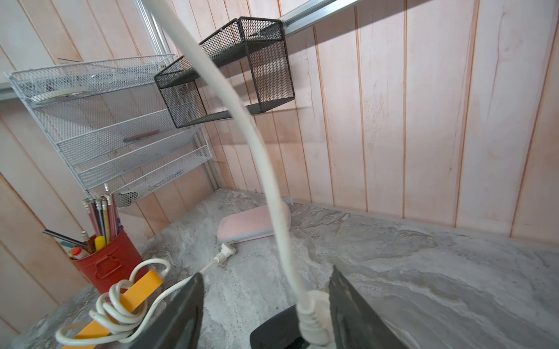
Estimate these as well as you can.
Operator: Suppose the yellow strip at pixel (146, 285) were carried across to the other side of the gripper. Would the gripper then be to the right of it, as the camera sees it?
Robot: no
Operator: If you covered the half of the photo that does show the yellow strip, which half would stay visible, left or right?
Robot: right
